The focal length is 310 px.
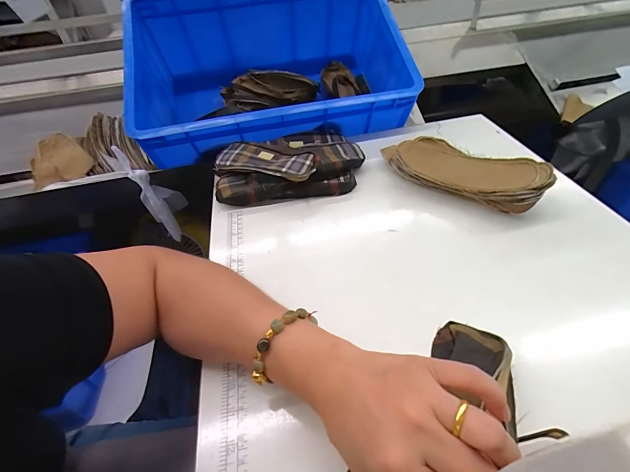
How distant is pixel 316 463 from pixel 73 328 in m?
0.214

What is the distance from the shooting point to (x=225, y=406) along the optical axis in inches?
11.10

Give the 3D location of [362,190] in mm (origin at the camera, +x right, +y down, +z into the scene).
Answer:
(75, -72, 490)

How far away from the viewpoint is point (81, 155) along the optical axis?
637 millimetres

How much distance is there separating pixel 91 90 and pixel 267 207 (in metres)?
0.654

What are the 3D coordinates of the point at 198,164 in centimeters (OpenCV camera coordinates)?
(-22.3, -13.7, 59.9)

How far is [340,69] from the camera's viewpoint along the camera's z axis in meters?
0.789

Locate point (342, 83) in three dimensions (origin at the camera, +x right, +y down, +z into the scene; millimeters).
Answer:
(71, -387, 792)

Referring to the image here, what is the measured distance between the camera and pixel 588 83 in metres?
0.821

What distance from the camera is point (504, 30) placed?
2.864 feet

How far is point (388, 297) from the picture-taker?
18.33 inches

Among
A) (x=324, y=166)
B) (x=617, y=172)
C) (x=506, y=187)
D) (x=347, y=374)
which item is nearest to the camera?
(x=347, y=374)

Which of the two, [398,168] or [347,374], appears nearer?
[347,374]

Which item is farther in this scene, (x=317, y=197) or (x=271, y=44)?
(x=271, y=44)

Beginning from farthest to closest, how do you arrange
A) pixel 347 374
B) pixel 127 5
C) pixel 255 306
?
pixel 127 5, pixel 255 306, pixel 347 374

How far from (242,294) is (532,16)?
1152 millimetres

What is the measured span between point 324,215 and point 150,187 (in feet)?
1.136

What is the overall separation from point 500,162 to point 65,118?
97.4cm

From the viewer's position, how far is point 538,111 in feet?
5.588

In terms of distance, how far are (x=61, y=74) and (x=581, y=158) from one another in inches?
60.02

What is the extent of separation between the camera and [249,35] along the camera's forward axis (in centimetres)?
78.0

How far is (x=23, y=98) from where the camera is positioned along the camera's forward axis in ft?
2.489

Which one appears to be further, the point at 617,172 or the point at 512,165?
the point at 617,172
